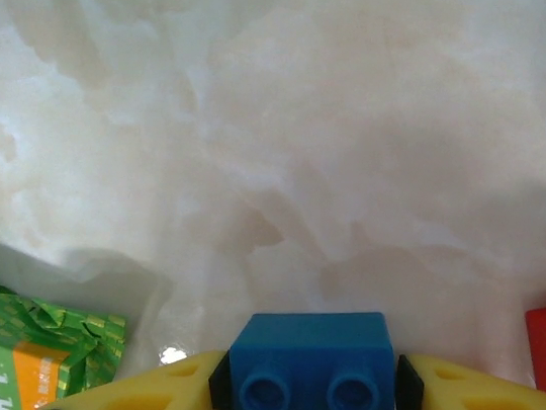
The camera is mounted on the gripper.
To line the gripper up with the blue lego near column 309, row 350, it should move 0.00m to the left and 0.02m up.
Measured at the fingertips, my distance to the blue brick is 0.02m.
